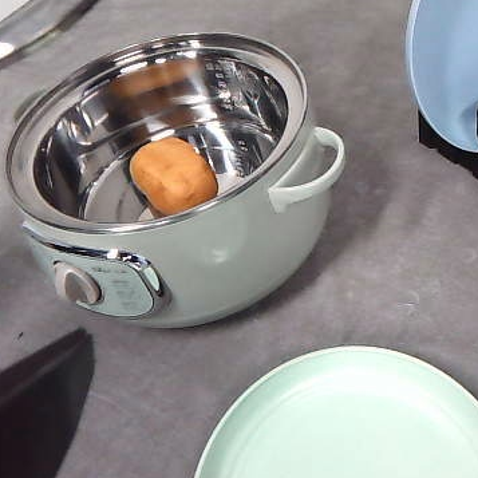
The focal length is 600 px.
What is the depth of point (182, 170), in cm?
48.5
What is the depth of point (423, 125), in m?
0.589
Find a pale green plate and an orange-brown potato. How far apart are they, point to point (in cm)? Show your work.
Pale green plate: at (351, 434), depth ≈ 40.5 cm
Orange-brown potato: at (170, 170), depth ≈ 48.6 cm
Gap across the image ≈ 22.7 cm
Depth gap = 48.6 - 40.5 = 8.1 cm
Distance = √(gap across the image² + depth gap²) = √(22.7² + 8.1²) = 24.1 cm
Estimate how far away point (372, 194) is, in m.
0.565
